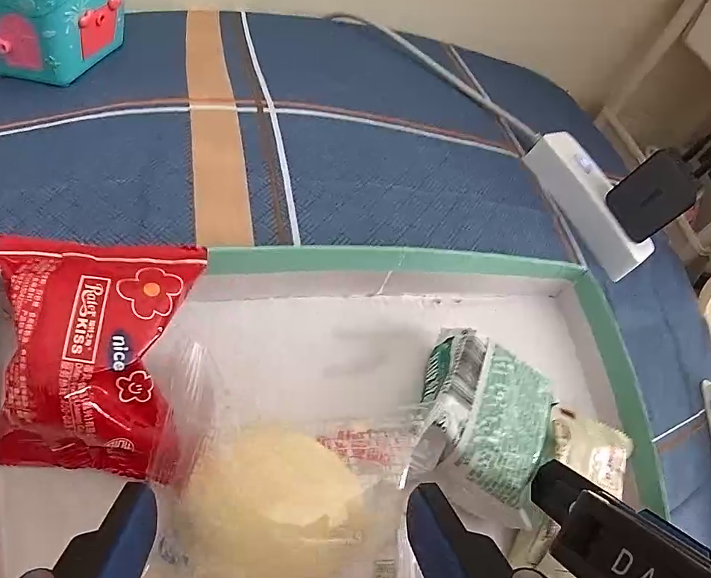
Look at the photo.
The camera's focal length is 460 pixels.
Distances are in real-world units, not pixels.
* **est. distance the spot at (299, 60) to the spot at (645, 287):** 312 millimetres
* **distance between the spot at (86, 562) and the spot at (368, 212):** 202 millimetres
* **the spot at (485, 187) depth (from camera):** 289 millimetres
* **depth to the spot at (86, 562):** 64 millimetres
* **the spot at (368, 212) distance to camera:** 236 millimetres
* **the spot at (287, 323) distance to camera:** 187 millimetres
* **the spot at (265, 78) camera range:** 273 millimetres
